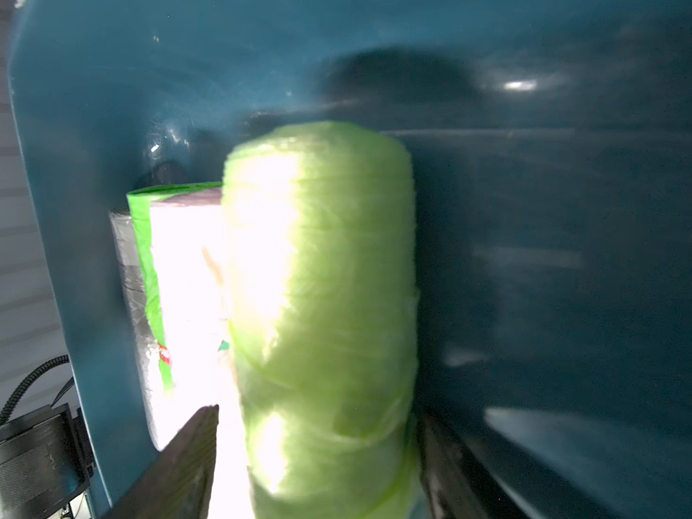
Question: Depth of pixel column 176, row 507 from the viewer (centimetres)? Just the number.
Answer: 7

Question: How far from the camera would you say pixel column 573, row 239 is (centimetres)? Just the number.
Answer: 7

Question: Camera distance of pixel column 438, row 121 (centimetres)? Just the number.
Answer: 8

Question: What distance separates pixel column 438, row 121 from pixel column 66, row 160 (centimetres)? Just the number.
Answer: 19

Question: If you stretched a string from pixel column 176, row 507 straight to pixel column 549, row 226, how long would it be (centimetres)? Just the number.
Answer: 10

